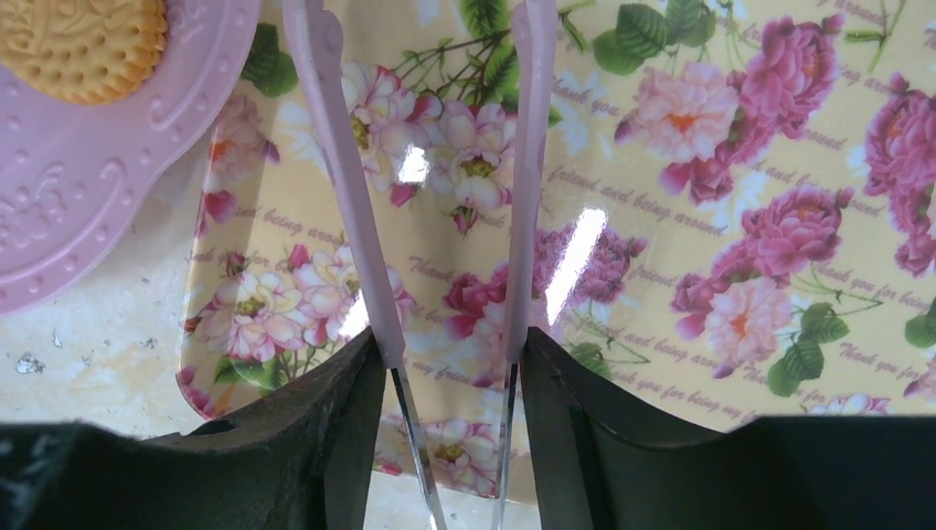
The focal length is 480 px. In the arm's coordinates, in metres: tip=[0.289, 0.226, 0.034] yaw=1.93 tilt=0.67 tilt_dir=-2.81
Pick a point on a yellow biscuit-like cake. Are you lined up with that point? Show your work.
Yellow biscuit-like cake: at (83, 46)
Where the gripper would land if lowered vertically: (455, 319)
Offset right in the picture ≈ -0.102 m
Offset up in the picture ≈ 0.082 m
Picture right, in the arm's axes = (cos(yaw), sin(yaw)) = (cos(1.93), sin(1.93)) = (-0.352, 0.936)
Picture up, in the arm's axes = (-sin(yaw), cos(yaw)) = (-0.936, -0.352)
Move = offset right × picture right + offset up × picture up = -0.102 × (-0.352, 0.936) + 0.082 × (-0.936, -0.352) = (-0.041, -0.124) m
New position = tip + move = (0.289, 0.226) + (-0.041, -0.124) = (0.248, 0.102) m
Length of the move = √((-0.041)² + (-0.124)²) = 0.131 m
Lined up (within 0.02 m)? 0.131 ≥ 0.02, so no
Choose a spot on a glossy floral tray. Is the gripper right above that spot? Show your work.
Glossy floral tray: at (735, 286)
Where the gripper would land if lowered vertically: (455, 319)
Offset right in the picture ≈ 0.095 m
Offset up in the picture ≈ 0.012 m
Picture right, in the arm's axes = (cos(yaw), sin(yaw)) = (cos(1.93), sin(1.93)) = (-0.352, 0.936)
Picture up, in the arm's axes = (-sin(yaw), cos(yaw)) = (-0.936, -0.352)
Move = offset right × picture right + offset up × picture up = 0.095 × (-0.352, 0.936) + 0.012 × (-0.936, -0.352) = (-0.045, 0.085) m
New position = tip + move = (0.289, 0.226) + (-0.045, 0.085) = (0.244, 0.311) m
Length of the move = √((-0.045)² + 0.085²) = 0.096 m
Lined up (within 0.02 m)? 0.096 ≥ 0.02, so no
